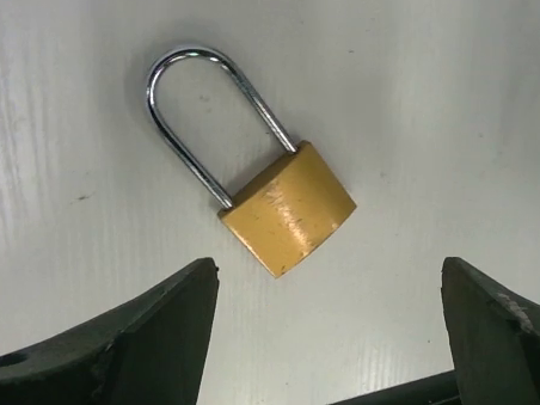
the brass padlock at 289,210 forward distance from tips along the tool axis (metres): 0.06
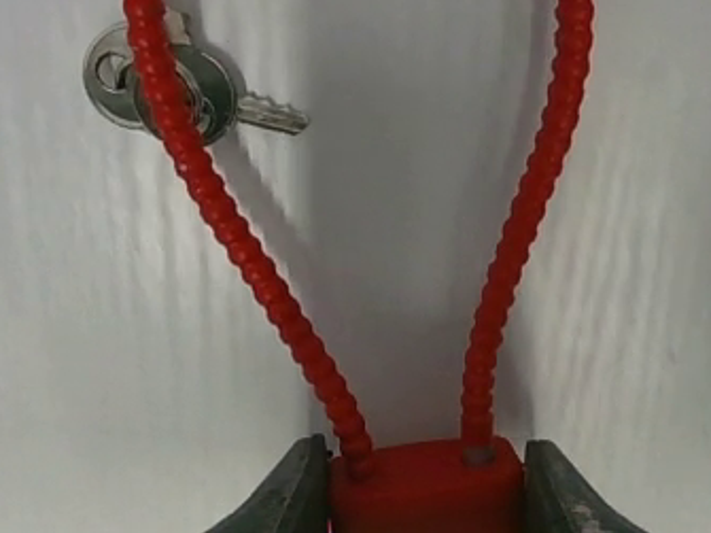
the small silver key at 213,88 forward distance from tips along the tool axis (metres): 0.03
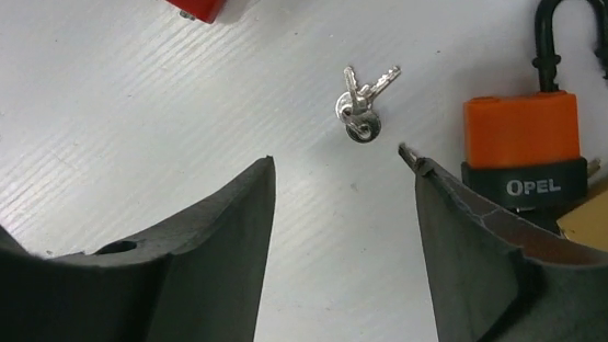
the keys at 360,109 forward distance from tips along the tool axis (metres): 0.04
